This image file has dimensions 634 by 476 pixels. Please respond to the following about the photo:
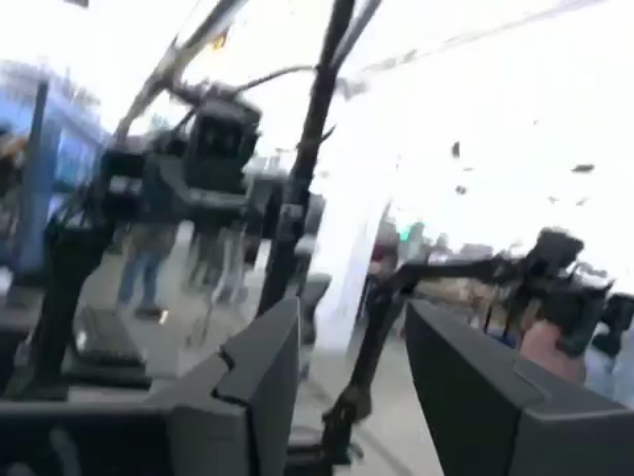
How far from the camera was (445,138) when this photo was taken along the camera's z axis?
3657 mm

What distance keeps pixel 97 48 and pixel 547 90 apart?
3089 mm

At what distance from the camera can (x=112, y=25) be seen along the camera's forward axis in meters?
2.506

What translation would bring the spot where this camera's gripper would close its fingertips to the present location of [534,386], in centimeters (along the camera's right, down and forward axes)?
(2.2, 0.2, -4.7)

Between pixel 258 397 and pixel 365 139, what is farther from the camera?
pixel 365 139

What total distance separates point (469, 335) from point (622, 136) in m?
3.847

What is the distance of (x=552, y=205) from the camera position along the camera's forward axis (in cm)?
347.7

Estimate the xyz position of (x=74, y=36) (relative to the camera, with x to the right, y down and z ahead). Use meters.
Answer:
(-1.417, -1.176, 2.478)

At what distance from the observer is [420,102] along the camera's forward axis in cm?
354.0

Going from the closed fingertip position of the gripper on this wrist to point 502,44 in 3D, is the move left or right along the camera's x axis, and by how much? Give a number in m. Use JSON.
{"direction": "right", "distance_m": 1.334}

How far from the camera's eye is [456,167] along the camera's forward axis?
3.727 metres

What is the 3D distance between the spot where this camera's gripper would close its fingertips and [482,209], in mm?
3865

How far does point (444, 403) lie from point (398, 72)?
147.20 inches

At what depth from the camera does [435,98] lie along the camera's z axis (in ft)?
11.595

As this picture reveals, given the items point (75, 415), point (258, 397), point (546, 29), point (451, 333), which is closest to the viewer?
point (75, 415)

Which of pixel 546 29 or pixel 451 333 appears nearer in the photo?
pixel 451 333

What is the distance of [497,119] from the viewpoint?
3524mm

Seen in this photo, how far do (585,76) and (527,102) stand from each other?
1.386 ft

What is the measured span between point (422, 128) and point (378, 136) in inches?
15.94

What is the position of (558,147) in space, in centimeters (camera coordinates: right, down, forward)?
(194.6, -73.1, 344.9)

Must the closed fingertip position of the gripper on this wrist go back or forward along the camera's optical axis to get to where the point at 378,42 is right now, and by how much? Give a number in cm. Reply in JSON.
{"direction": "forward", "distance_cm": 318.8}

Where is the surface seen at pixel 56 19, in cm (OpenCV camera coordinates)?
(-151.0, -126.5, 245.4)

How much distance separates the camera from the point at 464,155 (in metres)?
3.692

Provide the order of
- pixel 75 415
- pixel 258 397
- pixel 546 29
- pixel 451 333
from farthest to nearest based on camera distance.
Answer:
pixel 546 29 → pixel 451 333 → pixel 258 397 → pixel 75 415

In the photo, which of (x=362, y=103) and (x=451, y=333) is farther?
(x=362, y=103)

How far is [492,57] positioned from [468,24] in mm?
350

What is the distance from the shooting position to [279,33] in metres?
2.301
